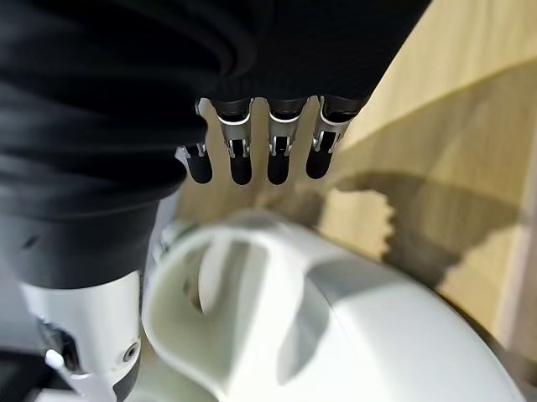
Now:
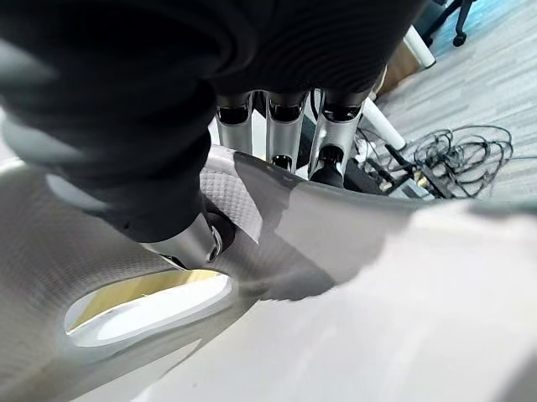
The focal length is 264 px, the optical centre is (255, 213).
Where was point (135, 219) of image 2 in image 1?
on the gripper
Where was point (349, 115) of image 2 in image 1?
on the gripper
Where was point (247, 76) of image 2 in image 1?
on the gripper
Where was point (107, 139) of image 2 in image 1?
on the gripper
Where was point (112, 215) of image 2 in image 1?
on the gripper
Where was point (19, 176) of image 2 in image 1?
out of view
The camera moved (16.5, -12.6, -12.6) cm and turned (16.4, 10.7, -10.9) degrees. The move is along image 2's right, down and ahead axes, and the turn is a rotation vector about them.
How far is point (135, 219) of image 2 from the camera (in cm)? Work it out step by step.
In image 1: it moves with the camera, so can't triangulate
Depth ≈ 6.8 cm
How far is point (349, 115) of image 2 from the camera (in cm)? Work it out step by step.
In image 1: it moves with the camera, so can't triangulate
Depth ≈ 11.4 cm
